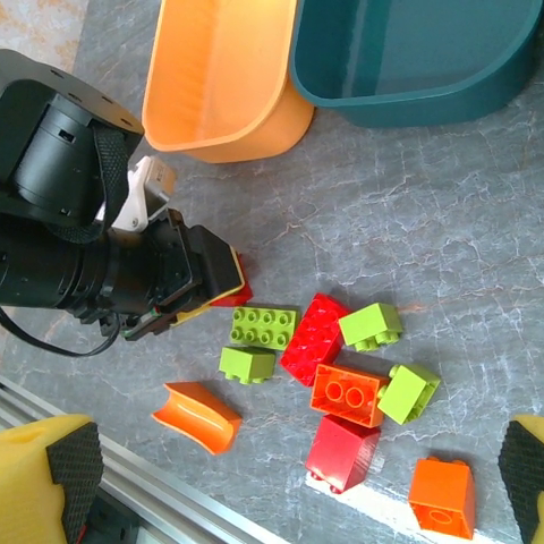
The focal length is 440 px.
1. Across the image, toward the red lego @ (317, 340), which way does the light orange container @ (223, 102) need to go? Left or right?
Right
2. In the image, is the light orange container @ (223, 102) up or down from the red lego @ (317, 340)?
Up
